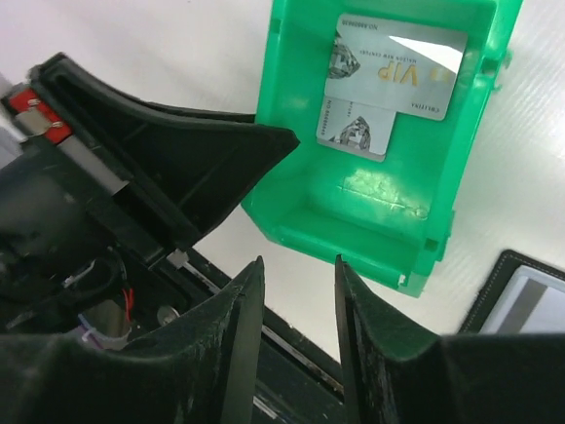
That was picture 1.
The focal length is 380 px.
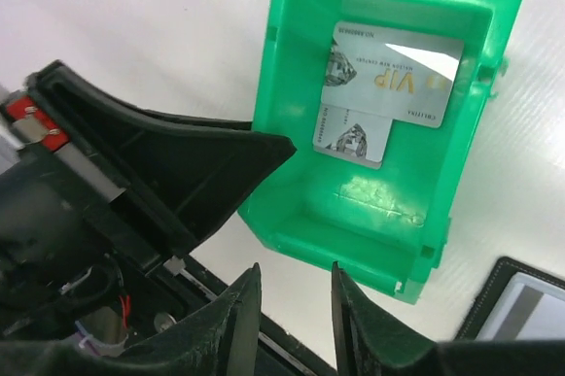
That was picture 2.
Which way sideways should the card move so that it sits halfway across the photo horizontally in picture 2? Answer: Left.
